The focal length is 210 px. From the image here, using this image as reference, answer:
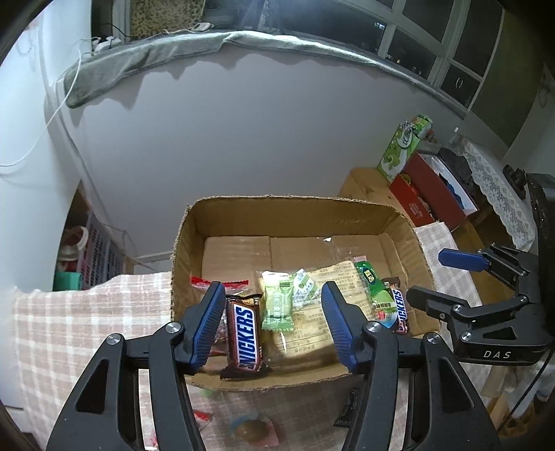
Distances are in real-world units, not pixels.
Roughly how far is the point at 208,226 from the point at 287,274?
10.3 centimetres

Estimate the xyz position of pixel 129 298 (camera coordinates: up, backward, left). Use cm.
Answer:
(-7.6, -19.2, 16.2)

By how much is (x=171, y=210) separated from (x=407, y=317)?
2.424 feet

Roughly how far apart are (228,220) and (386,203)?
0.684 metres

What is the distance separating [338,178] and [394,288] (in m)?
0.677

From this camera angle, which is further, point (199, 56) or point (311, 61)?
point (311, 61)

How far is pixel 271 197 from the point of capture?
217 millimetres

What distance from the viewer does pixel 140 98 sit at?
0.355 meters

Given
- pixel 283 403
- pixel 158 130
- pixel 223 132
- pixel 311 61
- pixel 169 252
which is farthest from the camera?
pixel 169 252

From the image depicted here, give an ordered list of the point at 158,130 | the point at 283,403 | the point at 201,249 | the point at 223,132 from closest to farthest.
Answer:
the point at 283,403 → the point at 201,249 → the point at 158,130 → the point at 223,132

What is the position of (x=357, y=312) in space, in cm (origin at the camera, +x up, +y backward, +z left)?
(-3.7, -8.6, -3.8)

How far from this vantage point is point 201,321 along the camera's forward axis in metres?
0.082

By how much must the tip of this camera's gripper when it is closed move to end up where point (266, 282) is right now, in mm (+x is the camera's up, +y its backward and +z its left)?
(-12, -60, 6)

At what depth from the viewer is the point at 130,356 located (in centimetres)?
5.8

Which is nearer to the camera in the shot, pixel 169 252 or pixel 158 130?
pixel 158 130

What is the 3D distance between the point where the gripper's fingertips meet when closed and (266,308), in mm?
44

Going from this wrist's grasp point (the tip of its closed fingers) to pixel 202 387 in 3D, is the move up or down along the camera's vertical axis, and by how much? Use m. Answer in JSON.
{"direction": "down", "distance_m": 0.075}

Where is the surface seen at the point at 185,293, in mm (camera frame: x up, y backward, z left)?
(-56, -173, 78)

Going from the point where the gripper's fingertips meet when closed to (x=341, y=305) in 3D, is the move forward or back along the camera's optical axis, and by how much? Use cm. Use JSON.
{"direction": "back", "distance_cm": 4.0}

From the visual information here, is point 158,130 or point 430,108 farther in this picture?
point 430,108

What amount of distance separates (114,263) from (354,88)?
1.054 m

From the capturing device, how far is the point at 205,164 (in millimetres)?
590

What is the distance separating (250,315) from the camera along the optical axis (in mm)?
157

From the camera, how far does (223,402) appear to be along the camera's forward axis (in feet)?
0.501

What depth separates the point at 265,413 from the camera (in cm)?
15.2

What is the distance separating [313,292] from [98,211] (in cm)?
76.0

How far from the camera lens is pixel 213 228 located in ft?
0.773
